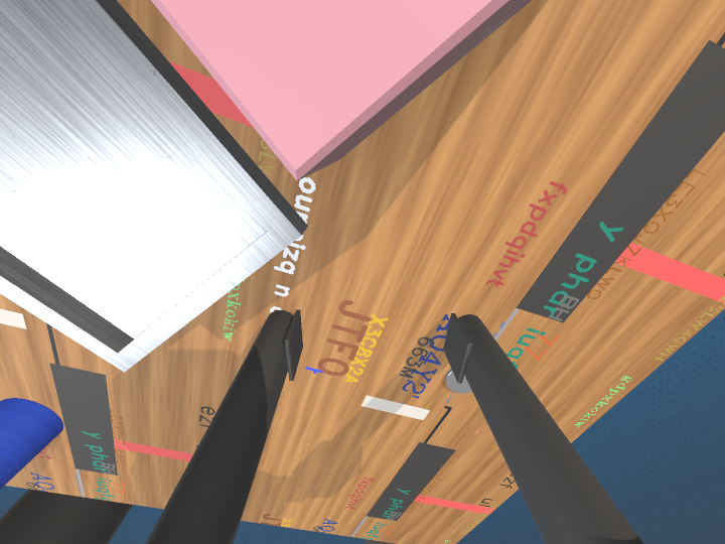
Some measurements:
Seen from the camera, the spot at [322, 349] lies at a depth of 12.1 centimetres.
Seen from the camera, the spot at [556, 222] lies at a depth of 9.5 centimetres.
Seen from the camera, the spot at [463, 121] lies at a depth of 8.1 centimetres.
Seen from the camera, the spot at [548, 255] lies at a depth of 10.1 centimetres.
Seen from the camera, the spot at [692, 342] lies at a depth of 124.9 centimetres.
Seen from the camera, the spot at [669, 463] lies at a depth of 170.2 centimetres.
